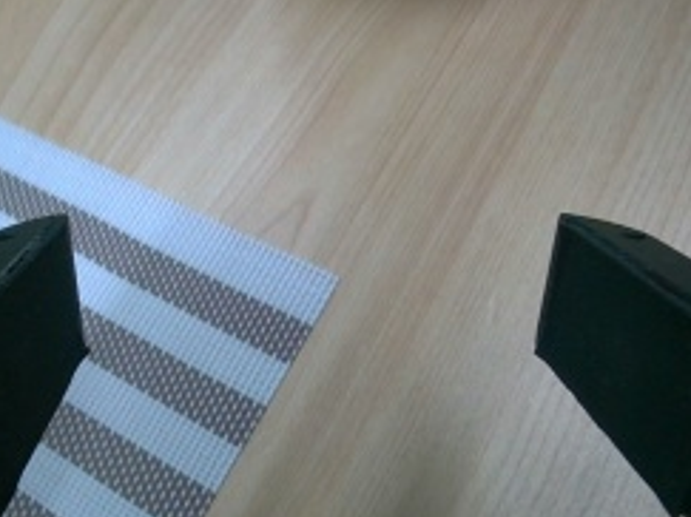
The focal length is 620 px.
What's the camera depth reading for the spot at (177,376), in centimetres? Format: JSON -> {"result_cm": 14.9}
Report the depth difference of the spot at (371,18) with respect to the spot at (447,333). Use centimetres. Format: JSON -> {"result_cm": 4.2}
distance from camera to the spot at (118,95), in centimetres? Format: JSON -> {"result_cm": 18.7}
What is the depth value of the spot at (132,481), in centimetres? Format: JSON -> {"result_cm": 13.9}
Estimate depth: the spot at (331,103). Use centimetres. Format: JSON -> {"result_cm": 18.2}
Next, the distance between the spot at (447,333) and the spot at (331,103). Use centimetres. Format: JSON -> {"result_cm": 7.6}
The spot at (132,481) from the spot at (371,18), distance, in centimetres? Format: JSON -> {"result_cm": 15.0}
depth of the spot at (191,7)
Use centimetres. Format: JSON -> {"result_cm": 20.1}
